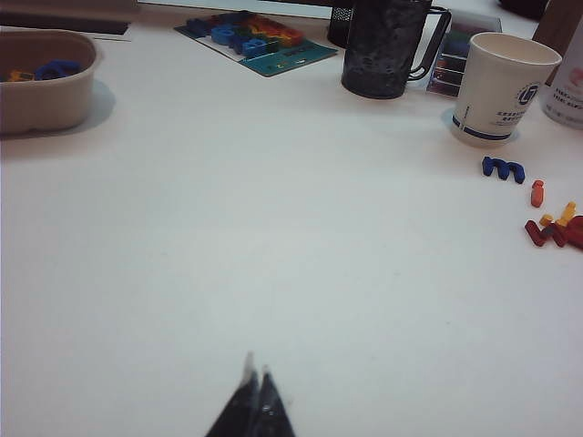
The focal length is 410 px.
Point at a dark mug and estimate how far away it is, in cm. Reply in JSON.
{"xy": [385, 32], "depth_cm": 40.7}
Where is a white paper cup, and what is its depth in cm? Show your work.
Pixel: (506, 66)
Edge pixels: (494, 146), (518, 37)
Size in the image = √((518 − 494)² + (146 − 37)²) = 112 px
True size ≈ 9.9 cm
Depth = focal length × true size / size in the image = 410 × 9.9 / 112 = 36.2 cm
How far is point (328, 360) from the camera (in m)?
0.21
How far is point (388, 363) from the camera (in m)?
0.21
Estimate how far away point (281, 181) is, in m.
0.32
